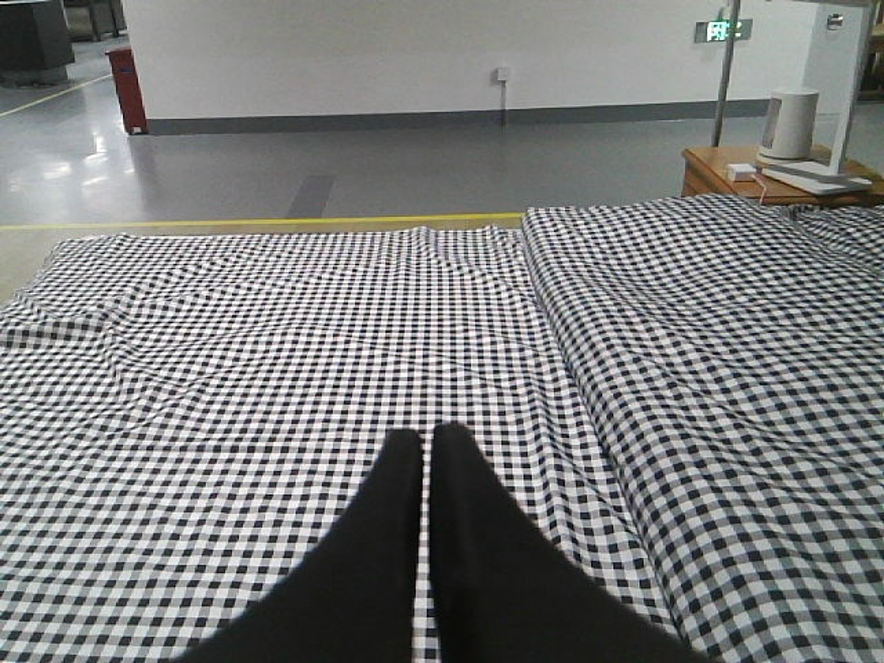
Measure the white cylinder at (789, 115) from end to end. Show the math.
True span: about 17.6 cm
Opposite edges: (783, 158), (793, 90)
Span in the image = sqrt((793 - 783)^2 + (158 - 90)^2) = 69 px
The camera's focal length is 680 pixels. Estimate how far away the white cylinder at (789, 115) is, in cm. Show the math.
Depth = focal length * true span / span in the image = 680 * 17.6 / 69 = 173.4 cm
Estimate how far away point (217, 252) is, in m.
1.433
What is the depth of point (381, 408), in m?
0.905
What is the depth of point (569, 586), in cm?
7.0
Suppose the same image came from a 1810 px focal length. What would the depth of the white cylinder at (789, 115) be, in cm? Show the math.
Depth = focal length * true span / span in the image = 1810 * 17.6 / 69 = 461.7 cm
